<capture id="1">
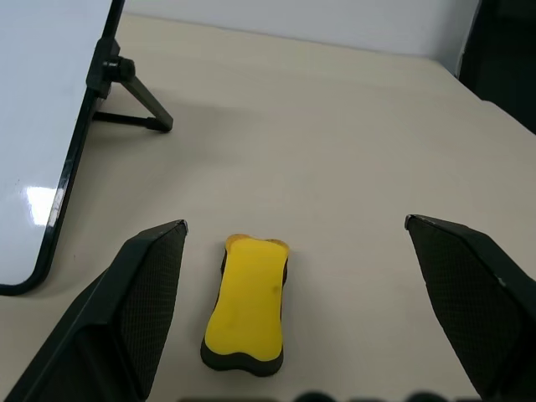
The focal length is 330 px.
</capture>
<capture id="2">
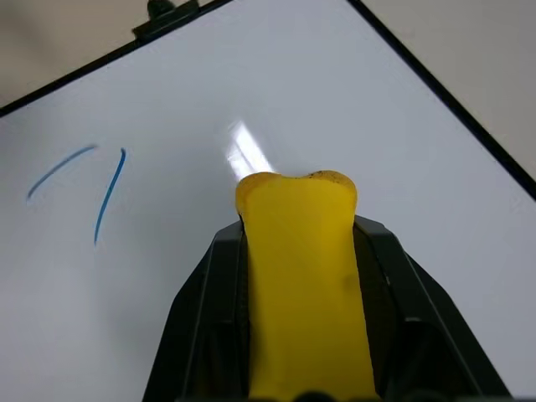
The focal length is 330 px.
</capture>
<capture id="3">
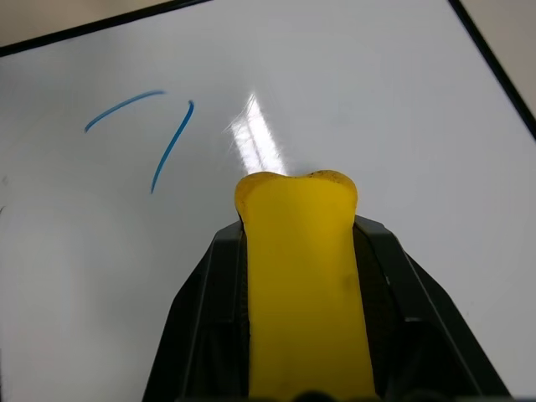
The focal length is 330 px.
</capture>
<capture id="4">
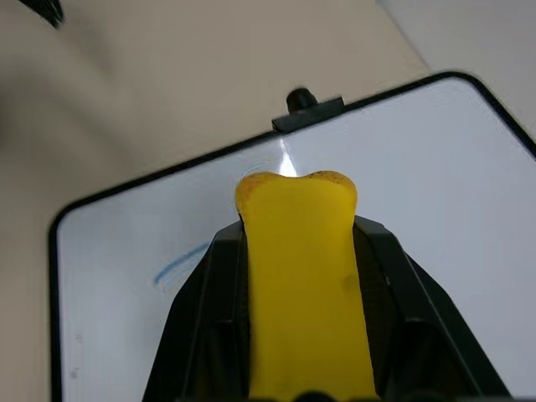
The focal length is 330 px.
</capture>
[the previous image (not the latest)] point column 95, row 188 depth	12.0 cm.
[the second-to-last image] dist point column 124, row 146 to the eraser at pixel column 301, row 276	8.5 cm.
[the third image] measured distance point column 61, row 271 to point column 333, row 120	11.2 cm.
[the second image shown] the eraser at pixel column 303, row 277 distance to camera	8.3 cm.
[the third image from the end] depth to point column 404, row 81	13.4 cm.
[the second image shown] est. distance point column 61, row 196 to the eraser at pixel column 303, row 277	10.8 cm.
